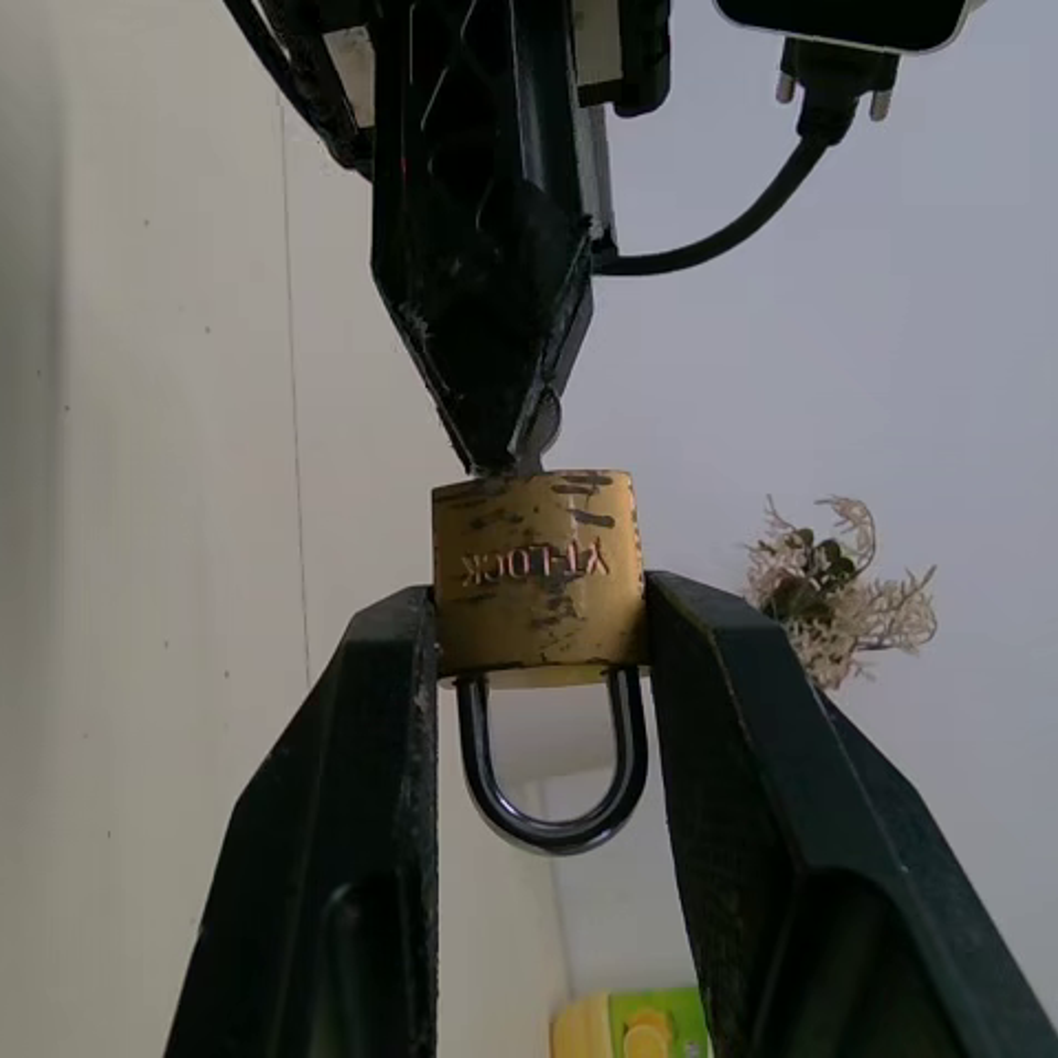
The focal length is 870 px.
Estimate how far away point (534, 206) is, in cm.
10.3
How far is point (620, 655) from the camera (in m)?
0.096
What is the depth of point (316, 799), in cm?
6.6
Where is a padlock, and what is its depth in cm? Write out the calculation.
Pixel: (541, 549)
Edge pixels: (534, 475), (549, 851)
Apparent size = √((549 − 534)² + (851 − 475)²) = 376 px
Actual size ≈ 4.6 cm
Depth = focal length × actual size / apparent size = 870 × 4.6 / 376 = 10.6 cm
